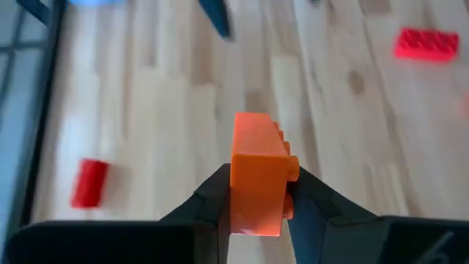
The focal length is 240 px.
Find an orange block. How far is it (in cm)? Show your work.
Location: (264, 166)
Endpoints: (231, 172), (297, 176)
Apparent size = sqrt((297 - 231)^2 + (176 - 172)^2) = 66 px
True size ≈ 2.3 cm
Depth = focal length * true size / apparent size = 240 * 2.3 / 66 = 8.4 cm
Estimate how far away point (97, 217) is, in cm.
32.0
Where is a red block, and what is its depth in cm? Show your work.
Location: (429, 45)
Endpoints: (425, 59), (428, 30)
Apparent size = sqrt((428 - 425)^2 + (59 - 30)^2) = 29 px
True size ≈ 3.6 cm
Depth = focal length * true size / apparent size = 240 * 3.6 / 29 = 29.8 cm
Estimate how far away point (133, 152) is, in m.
0.336
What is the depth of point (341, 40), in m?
0.328
